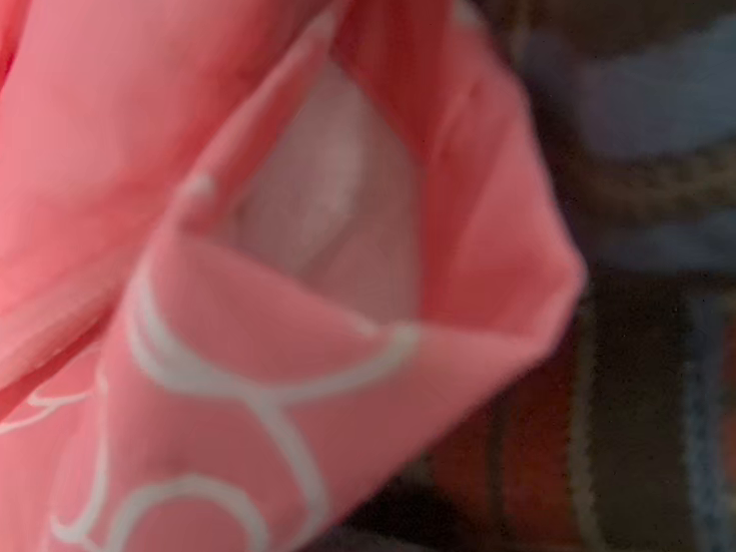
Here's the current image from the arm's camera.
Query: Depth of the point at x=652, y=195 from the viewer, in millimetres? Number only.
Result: 58
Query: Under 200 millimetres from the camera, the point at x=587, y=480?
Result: Yes.
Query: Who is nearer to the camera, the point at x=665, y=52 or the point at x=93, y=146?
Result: point at x=665, y=52
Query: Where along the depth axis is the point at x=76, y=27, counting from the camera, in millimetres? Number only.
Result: 82
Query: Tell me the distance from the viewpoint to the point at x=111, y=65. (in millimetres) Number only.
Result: 77
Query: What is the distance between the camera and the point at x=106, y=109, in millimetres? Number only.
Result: 80
